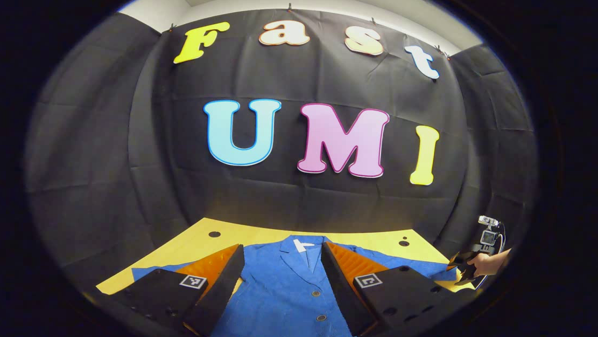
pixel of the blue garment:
(287, 290)
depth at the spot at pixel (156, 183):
655 mm
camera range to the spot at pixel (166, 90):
606 mm
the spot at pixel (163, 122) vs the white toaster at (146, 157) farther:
not in the image
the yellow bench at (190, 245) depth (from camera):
508 mm
